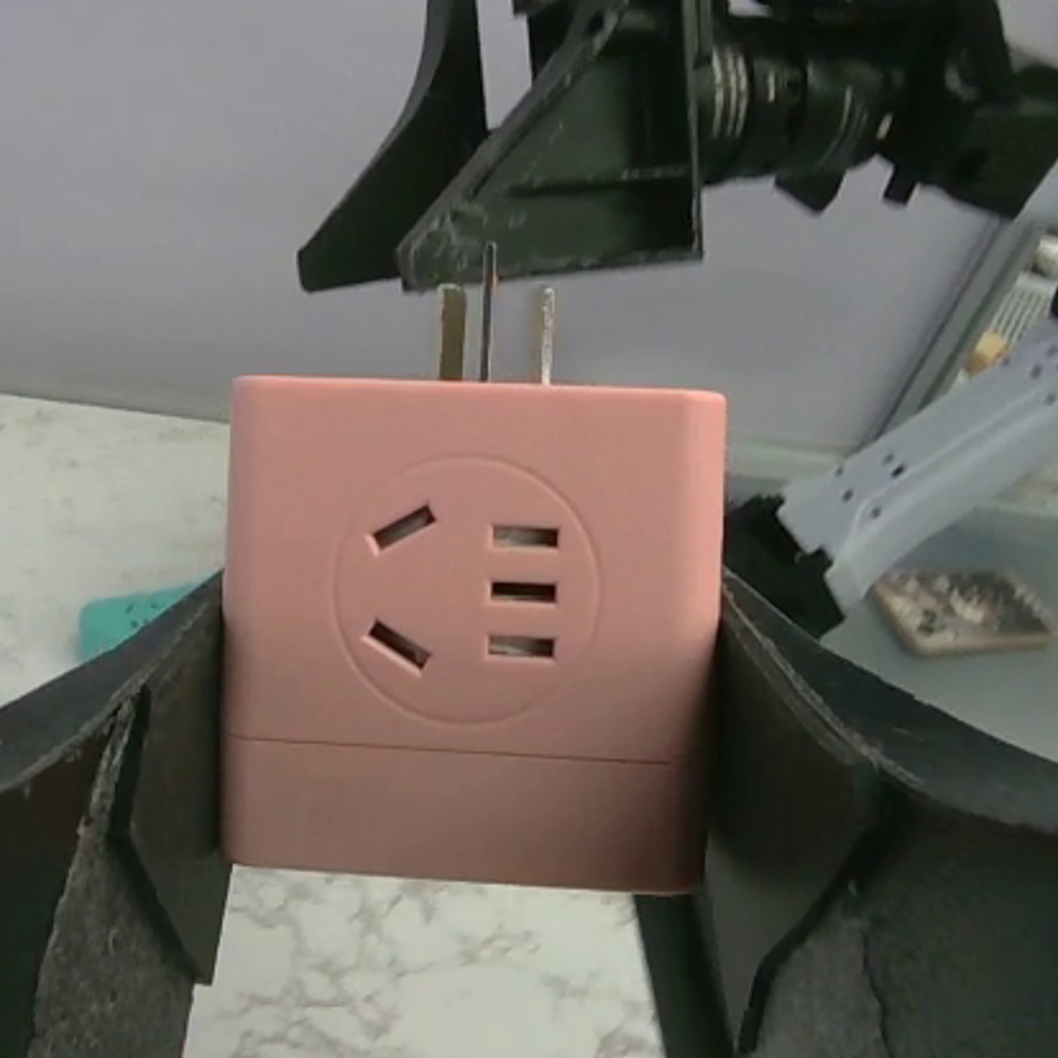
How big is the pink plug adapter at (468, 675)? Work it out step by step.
Actual span ≈ 5.8 cm
Edges: (461, 880), (480, 385)
Span in the image = √((480 − 461)² + (880 − 385)²) = 495 px
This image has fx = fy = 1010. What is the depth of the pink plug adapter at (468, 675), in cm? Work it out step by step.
Distance from the camera = focal length × actual span / span in the image = 1010 × 5.8 / 495 = 11.8 cm
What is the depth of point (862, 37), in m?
0.341
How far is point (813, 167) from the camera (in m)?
0.350
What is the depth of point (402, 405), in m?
0.118
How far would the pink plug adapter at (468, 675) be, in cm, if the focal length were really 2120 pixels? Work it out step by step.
Distance from the camera = focal length × actual span / span in the image = 2120 × 5.8 / 495 = 24.8 cm
